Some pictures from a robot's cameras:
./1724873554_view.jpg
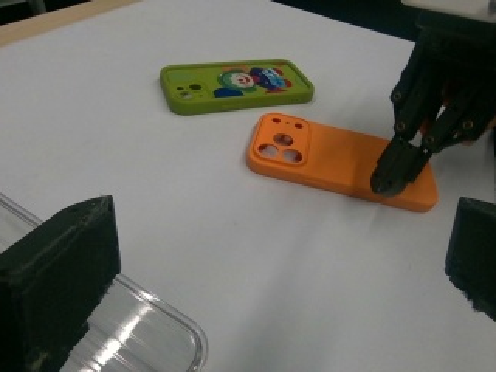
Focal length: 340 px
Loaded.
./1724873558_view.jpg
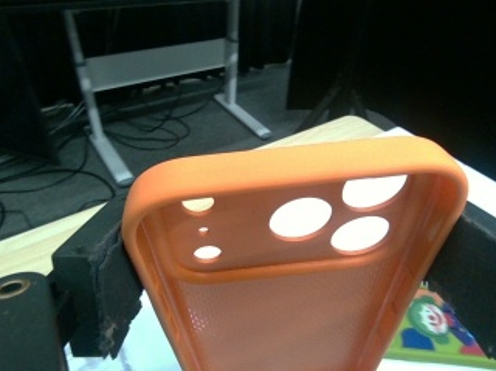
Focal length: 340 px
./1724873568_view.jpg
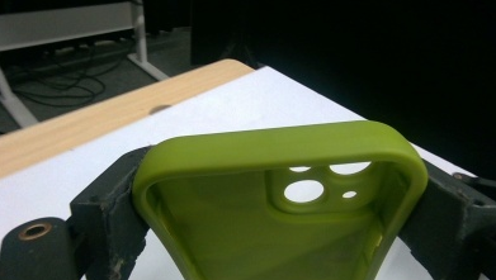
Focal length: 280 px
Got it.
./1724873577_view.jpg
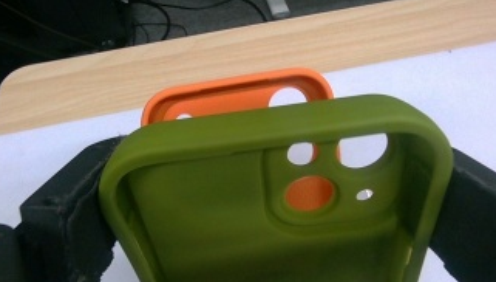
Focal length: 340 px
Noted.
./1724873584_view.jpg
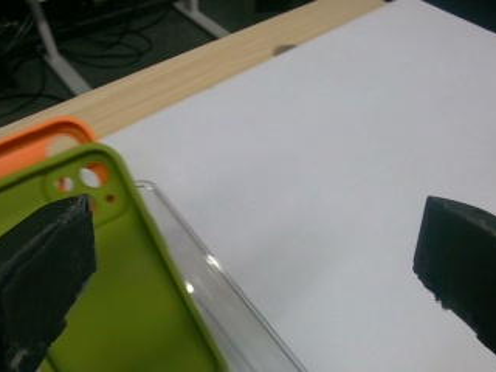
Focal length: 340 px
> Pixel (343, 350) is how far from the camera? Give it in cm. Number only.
21.8
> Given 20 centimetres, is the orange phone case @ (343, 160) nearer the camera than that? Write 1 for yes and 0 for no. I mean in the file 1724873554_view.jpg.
0
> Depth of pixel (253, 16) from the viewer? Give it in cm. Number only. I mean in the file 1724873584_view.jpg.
180.5
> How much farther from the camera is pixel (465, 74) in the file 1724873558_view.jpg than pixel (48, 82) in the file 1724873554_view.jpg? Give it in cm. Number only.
65.7
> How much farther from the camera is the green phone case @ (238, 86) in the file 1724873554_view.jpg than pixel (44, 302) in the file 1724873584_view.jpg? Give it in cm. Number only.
27.4
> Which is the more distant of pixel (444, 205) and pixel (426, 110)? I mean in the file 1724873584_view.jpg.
pixel (426, 110)
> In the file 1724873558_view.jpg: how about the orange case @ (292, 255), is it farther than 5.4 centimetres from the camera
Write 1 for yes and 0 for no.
1
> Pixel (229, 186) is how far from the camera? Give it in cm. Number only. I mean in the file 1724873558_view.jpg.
6.2
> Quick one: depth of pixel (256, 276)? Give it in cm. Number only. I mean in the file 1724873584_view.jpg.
24.1
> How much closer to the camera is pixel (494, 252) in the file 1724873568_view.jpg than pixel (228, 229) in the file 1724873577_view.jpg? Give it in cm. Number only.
2.4
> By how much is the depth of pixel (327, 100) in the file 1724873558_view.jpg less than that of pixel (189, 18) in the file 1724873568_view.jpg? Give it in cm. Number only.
71.4
